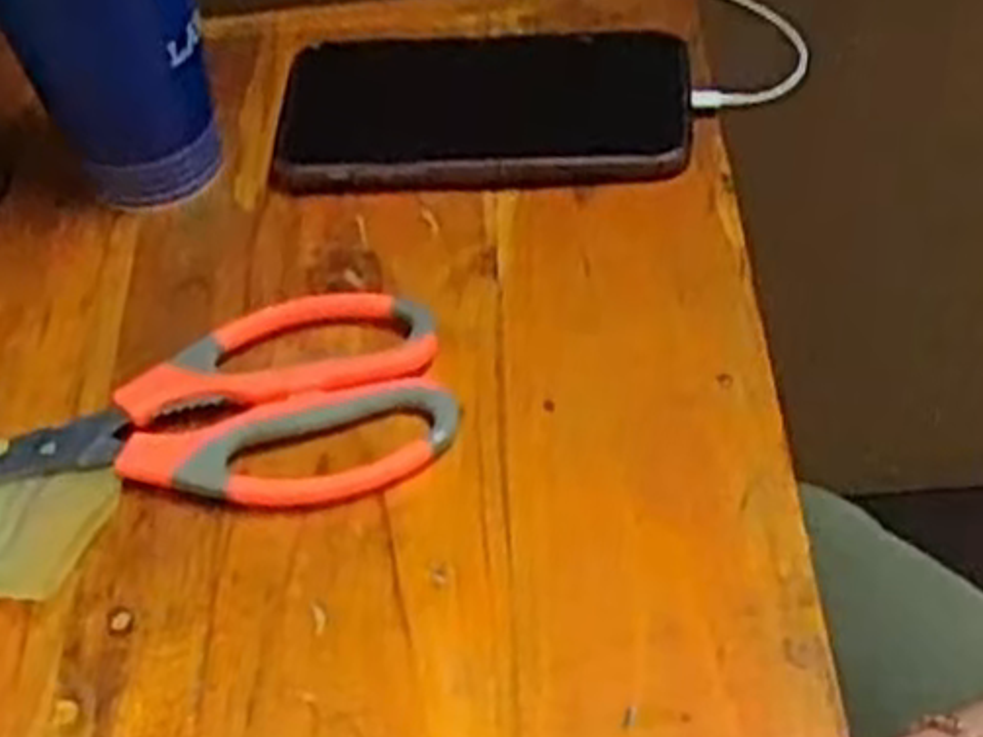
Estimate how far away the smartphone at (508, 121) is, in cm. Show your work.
Edge pixels: (277, 121), (691, 108)
Physical span across the view ≈ 15.7 cm
Apparent span = √((691 - 277)² + (121 - 108)²) = 414 px
Focal length ≈ 1420 px
Depth = focal length × physical span / apparent span = 1420 × 15.7 / 414 = 53.9 cm
